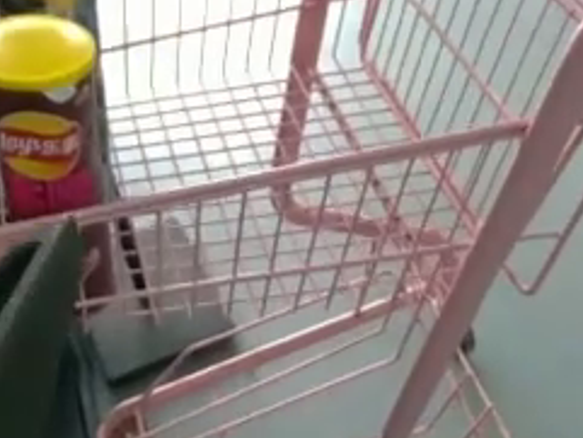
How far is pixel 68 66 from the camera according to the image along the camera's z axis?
1.451ft

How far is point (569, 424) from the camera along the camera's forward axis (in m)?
1.23

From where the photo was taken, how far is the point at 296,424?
47.78 inches

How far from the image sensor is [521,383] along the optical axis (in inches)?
50.59

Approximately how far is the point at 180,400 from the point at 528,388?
0.56 metres

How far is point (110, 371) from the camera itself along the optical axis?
4.062ft

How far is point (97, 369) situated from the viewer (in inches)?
48.66

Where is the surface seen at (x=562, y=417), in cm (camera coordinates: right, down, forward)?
(43.4, 32.0, 124.2)

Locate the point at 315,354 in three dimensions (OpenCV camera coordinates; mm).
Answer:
(38, 223, 1281)

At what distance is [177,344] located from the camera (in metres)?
1.28

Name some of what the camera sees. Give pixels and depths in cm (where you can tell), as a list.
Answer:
- cart (521, 124)
- maroon can (42, 122): 45.2 cm

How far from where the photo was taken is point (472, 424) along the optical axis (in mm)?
1216
